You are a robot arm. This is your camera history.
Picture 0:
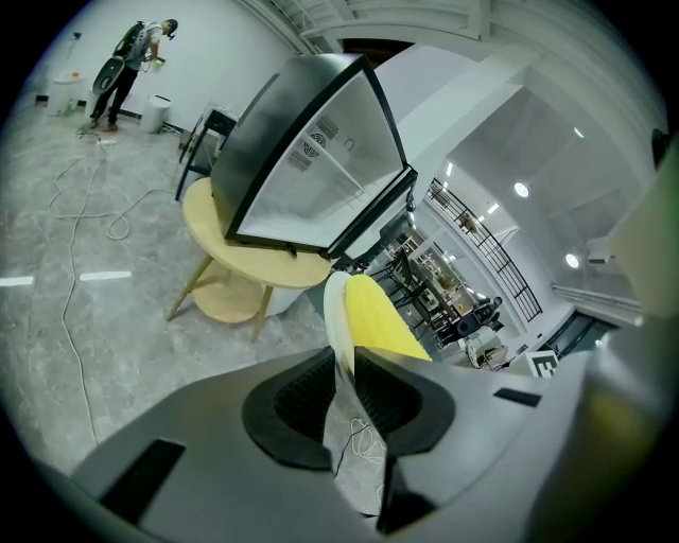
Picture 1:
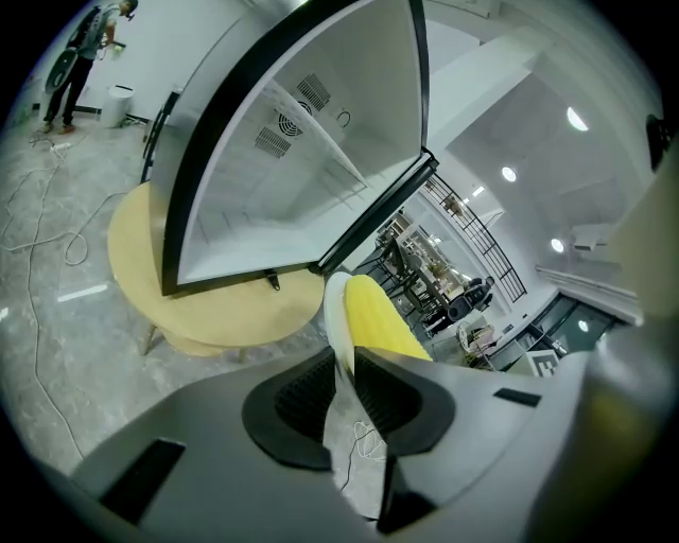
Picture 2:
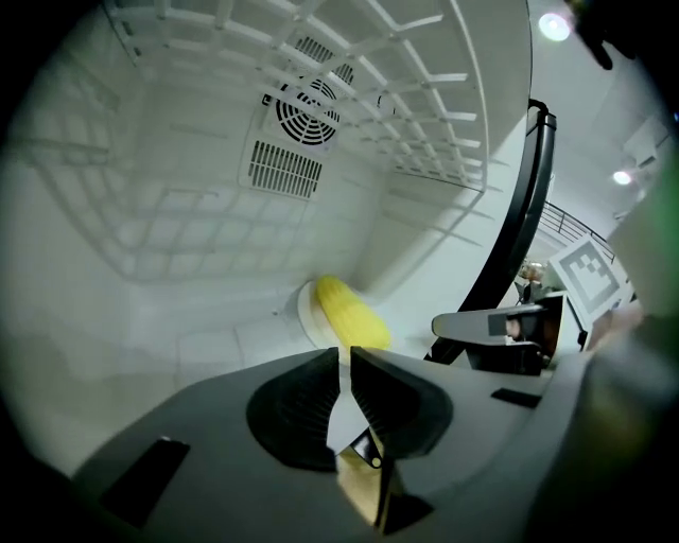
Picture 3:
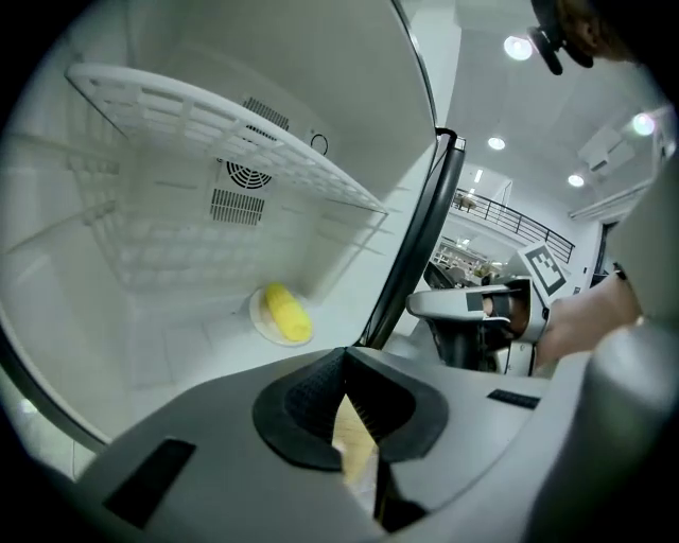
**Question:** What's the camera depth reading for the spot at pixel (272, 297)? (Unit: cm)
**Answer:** Approx. 28.8 cm.

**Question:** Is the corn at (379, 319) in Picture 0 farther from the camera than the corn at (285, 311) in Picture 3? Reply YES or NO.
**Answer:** NO.

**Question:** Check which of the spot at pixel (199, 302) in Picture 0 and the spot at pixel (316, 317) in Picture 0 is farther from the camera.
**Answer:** The spot at pixel (316, 317) in Picture 0.

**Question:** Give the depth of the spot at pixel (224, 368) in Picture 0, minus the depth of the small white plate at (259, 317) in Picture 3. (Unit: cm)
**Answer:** 39.0 cm.

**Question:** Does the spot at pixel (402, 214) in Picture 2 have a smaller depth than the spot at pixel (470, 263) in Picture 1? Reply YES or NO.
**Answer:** YES.

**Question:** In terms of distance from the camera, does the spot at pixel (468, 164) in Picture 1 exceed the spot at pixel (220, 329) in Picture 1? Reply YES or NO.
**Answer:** YES.

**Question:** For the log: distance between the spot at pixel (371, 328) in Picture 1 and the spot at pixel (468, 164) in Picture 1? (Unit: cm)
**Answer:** Approx. 669.5 cm.

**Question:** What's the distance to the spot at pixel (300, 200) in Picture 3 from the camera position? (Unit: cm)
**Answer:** Approx. 31.4 cm.

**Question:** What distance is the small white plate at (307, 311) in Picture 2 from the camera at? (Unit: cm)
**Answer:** Approx. 23.1 cm.

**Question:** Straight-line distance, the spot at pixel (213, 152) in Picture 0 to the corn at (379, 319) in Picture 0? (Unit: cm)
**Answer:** Approx. 230.5 cm.

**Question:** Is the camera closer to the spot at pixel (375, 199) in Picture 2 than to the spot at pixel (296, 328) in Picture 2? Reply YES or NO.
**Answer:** NO.

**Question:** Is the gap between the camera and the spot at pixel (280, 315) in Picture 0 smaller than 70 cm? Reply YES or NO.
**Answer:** NO.

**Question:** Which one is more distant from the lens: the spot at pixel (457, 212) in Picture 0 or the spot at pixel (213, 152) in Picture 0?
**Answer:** The spot at pixel (457, 212) in Picture 0.

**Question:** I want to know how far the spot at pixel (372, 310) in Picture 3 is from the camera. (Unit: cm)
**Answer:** Approx. 30.9 cm.

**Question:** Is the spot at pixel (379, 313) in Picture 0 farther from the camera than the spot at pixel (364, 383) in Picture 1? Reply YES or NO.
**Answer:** YES.

